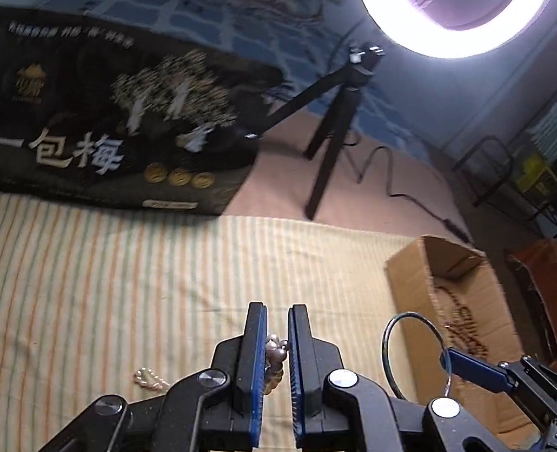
Query: how far is the tan mattress at pixel (274, 186) from the point at (410, 87) in real life
Result: roughly 169.7 cm
Query: If I'm looking through this camera, how far away is the tan mattress at pixel (274, 186)?
Result: roughly 38.7 cm
Query: I want to know how far the point at (288, 218) is from the camera.
Result: roughly 36.4 cm
